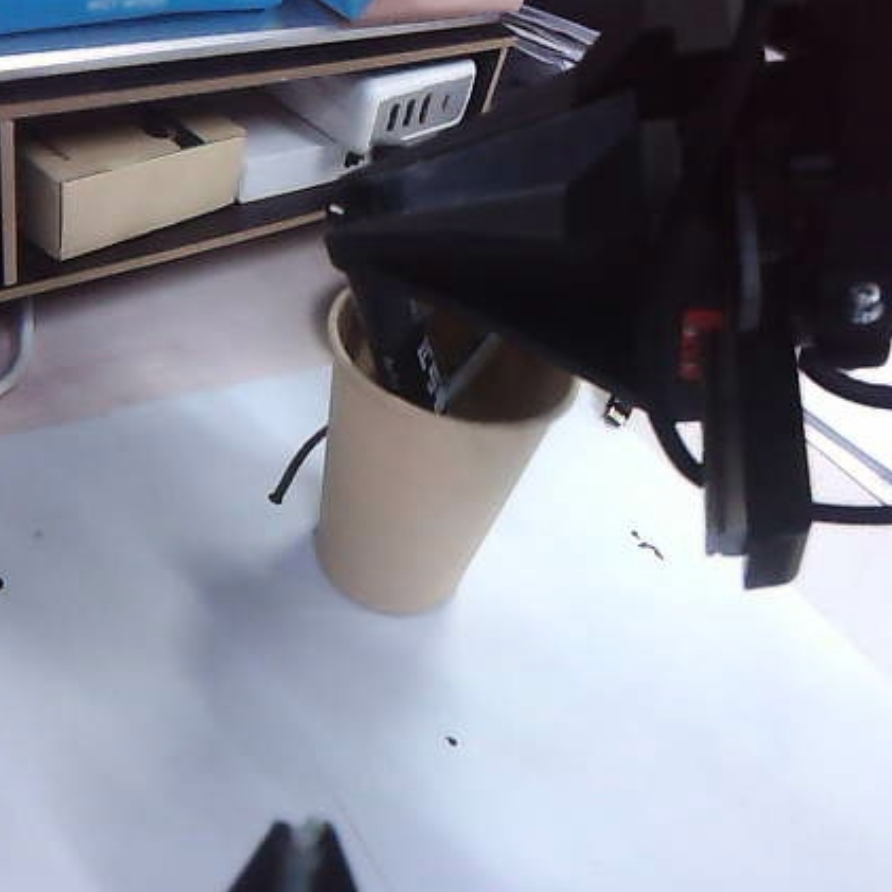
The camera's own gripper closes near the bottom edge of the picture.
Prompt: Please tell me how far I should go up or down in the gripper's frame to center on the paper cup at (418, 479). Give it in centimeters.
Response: It's 5.4 centimeters down.

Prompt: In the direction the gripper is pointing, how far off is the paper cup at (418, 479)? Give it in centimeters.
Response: The paper cup at (418, 479): 17.1 centimeters.

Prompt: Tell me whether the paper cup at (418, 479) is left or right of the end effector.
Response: From what I can see, right.

